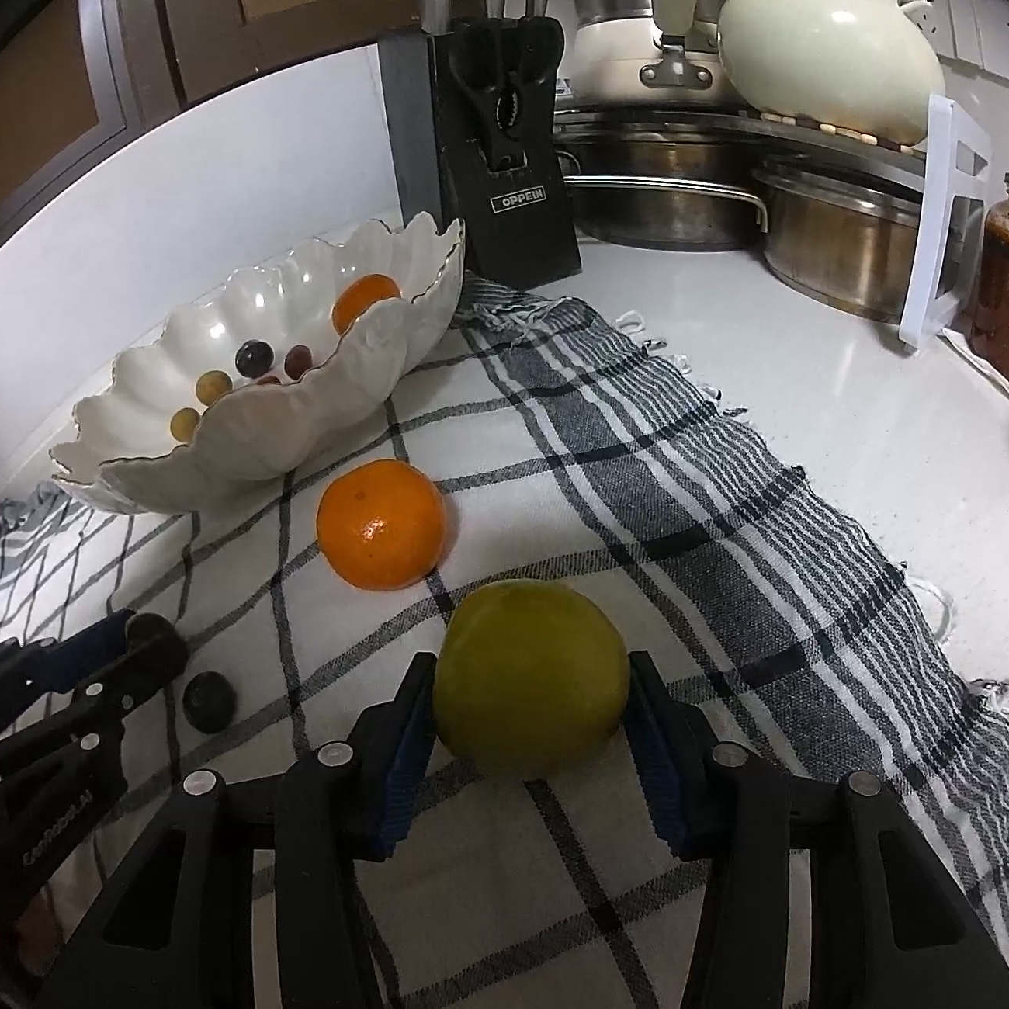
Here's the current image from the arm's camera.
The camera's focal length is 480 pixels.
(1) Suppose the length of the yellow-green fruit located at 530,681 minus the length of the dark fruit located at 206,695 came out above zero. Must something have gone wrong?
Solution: no
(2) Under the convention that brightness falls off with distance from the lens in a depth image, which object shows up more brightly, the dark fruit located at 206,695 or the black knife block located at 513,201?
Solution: the dark fruit
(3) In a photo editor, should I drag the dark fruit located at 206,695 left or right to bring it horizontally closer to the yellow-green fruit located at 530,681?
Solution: right
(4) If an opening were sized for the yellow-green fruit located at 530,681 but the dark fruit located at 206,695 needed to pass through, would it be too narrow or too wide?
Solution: too wide
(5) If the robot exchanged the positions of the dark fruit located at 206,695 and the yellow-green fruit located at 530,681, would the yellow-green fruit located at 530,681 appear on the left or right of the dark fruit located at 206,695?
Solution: left
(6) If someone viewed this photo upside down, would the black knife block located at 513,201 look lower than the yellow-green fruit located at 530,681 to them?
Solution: yes
